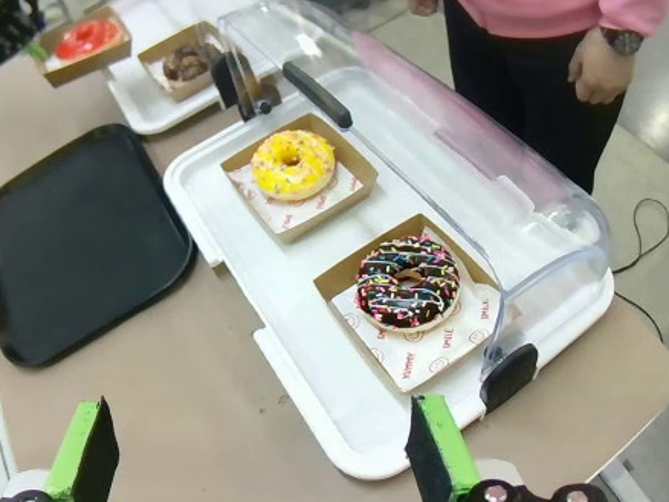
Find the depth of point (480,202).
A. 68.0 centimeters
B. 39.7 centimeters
B
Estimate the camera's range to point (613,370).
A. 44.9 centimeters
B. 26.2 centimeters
A
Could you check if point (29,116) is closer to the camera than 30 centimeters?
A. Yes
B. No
B
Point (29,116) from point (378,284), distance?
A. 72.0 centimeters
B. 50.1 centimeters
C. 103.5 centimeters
A
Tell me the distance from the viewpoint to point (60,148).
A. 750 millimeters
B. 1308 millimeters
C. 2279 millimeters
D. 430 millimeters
A
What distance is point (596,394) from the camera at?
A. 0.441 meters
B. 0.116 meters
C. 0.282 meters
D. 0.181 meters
A
